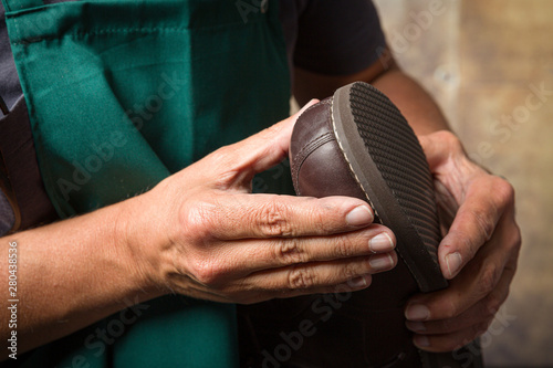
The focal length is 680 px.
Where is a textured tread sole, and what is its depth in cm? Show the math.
Location: (389, 175)
Opposite edges: (352, 84), (440, 287)
Size in the image = √((440 - 352)² + (287 - 84)²) = 221 px
Physical size ≈ 14.7 cm
Distance from the camera = focal length × physical size / size in the image = 680 × 14.7 / 221 = 45.2 cm
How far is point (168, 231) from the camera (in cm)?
46.9
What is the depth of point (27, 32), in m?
0.48
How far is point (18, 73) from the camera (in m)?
0.49
